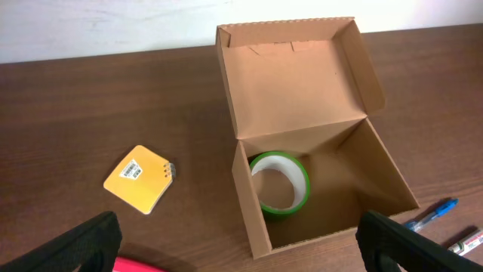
Q: Which side of the tape roll needs a block so the yellow pack can't slide sideways into it, right or left, from the camera's view?
(1) right
(2) left
A: 2
Q: Which way, right or left, is the wrong direction to pan the camera to centre the yellow pack?
(1) left
(2) right
A: 2
